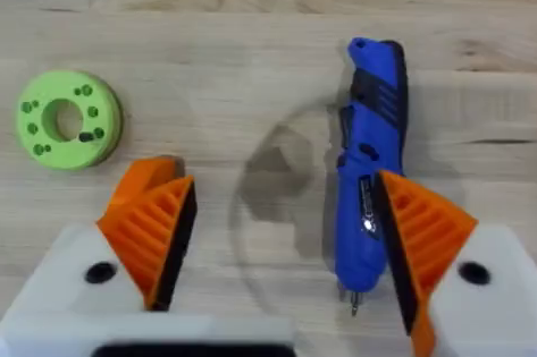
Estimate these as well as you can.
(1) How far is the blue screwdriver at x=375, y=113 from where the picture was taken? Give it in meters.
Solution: 0.326 m.
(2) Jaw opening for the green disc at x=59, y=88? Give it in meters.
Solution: 0.092 m.
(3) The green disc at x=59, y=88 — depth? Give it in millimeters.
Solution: 362 mm.
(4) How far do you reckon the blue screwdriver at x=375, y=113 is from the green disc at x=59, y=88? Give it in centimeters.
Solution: 27.1 cm.
